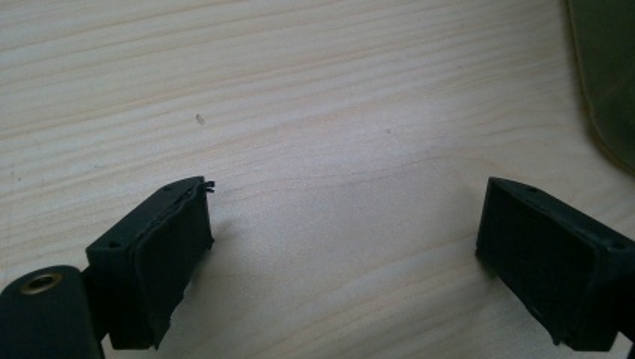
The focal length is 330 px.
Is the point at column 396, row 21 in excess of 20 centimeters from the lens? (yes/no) no
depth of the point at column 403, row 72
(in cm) 13.4 centimeters
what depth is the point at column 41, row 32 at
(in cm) 14.6 centimeters
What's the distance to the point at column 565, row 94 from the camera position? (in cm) 12.9 centimeters
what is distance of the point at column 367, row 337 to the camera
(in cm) 9.1 centimeters
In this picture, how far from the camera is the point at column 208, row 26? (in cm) 14.8 centimeters
